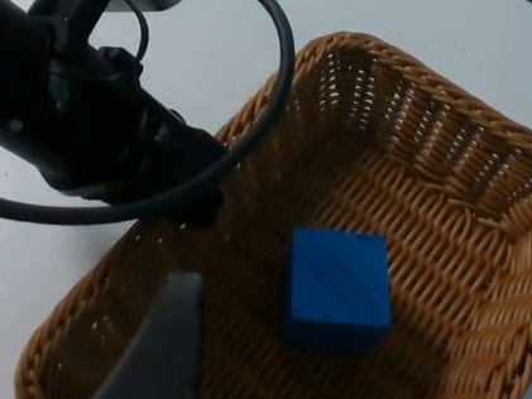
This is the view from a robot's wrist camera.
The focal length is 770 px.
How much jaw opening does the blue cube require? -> 5.1 cm
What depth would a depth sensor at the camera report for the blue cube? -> 38.8 cm
